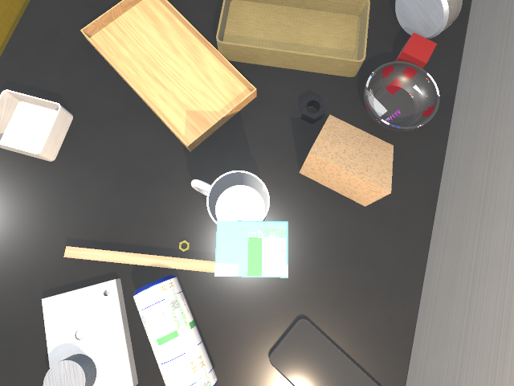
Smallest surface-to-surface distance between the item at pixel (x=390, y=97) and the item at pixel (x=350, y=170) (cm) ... 2
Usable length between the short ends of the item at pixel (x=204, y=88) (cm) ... 24
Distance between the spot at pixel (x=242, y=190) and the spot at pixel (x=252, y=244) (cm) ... 20
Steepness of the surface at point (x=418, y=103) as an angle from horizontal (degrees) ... 35
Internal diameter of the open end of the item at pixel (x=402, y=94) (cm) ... 9
